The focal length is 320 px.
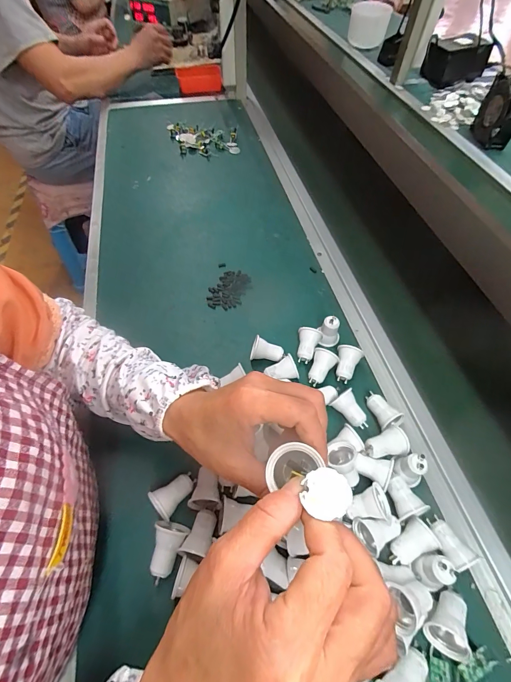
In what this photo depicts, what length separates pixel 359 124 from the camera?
2.579 feet

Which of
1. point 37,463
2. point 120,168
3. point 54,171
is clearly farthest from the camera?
point 54,171

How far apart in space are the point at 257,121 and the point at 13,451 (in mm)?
931

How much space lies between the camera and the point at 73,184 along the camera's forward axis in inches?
44.01

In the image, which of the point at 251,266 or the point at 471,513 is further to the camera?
the point at 251,266

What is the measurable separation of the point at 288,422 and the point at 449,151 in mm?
910

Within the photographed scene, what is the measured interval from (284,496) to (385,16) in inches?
57.78

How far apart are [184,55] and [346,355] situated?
1244mm

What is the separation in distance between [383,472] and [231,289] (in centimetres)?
32.4

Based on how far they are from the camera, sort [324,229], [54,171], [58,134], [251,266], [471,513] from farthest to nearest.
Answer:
[54,171] → [58,134] → [324,229] → [251,266] → [471,513]

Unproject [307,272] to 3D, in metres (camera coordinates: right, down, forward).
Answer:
(0.086, -0.114, 0.531)

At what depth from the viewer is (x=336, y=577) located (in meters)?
0.130

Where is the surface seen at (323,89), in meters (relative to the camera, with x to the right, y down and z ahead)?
(0.195, -0.724, 0.904)

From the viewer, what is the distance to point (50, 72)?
2.508 ft

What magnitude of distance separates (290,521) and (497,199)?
80.7 centimetres

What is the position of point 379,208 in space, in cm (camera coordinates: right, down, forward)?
(24.4, -26.2, 62.4)

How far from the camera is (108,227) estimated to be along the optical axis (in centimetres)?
60.3

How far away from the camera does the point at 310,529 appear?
14.9 centimetres

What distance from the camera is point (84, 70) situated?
0.815 m

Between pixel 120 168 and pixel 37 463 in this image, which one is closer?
pixel 37 463

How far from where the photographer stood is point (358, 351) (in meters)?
0.417

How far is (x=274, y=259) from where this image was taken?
0.547m

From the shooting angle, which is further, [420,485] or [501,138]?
[501,138]
